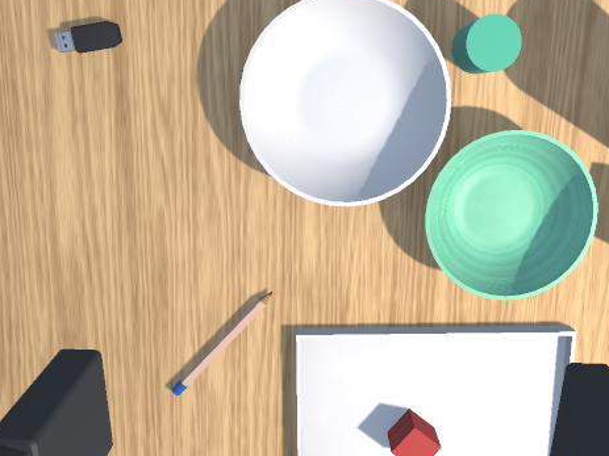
Of the cylinder at (487,44) and the pencil at (221,344), which lies nearer to the camera? Answer: The cylinder
Checking: how far is the bowl at (345,99) from the point at (288,398) in m? Answer: 0.234 m
Report the depth value at the tray at (467,408). [m] Answer: 0.451 m
Camera distance of the point at (572,174) in m? Answer: 0.386 m
Determine whether the point at (37,172) is located at a distance greater than 0.9 m from the camera. Answer: No
